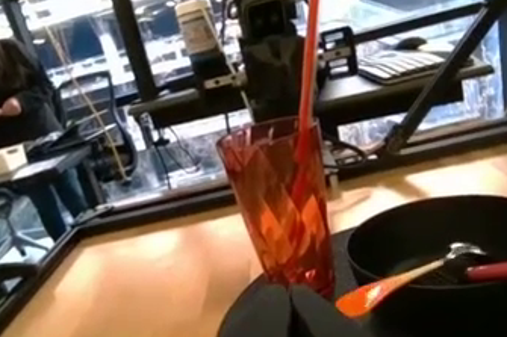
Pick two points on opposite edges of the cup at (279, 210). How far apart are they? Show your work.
Real span ≈ 7.6 cm
Edges: (243, 215), (326, 205)
Apparent span = √((326 − 243)² + (215 − 205)²) = 84 px
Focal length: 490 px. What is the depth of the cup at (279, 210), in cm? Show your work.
Distance = focal length × real span / apparent span = 490 × 7.6 / 84 = 44.3 cm
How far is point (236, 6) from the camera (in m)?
0.547
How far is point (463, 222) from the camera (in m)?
0.472
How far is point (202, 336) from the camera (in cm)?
47.4
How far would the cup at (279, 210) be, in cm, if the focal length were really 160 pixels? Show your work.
Distance = focal length × real span / apparent span = 160 × 7.6 / 84 = 14.5 cm
